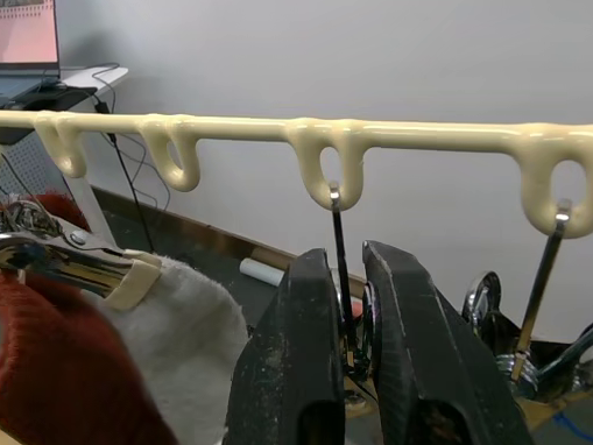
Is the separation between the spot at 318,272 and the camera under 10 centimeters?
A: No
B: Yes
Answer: B
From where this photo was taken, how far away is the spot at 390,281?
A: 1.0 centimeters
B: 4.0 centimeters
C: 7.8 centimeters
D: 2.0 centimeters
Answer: C
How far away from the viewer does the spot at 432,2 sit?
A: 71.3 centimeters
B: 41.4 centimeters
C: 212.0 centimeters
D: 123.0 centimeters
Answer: A
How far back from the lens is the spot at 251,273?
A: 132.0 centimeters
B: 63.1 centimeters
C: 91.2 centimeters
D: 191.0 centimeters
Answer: A
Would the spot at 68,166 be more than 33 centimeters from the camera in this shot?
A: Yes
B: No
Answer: B
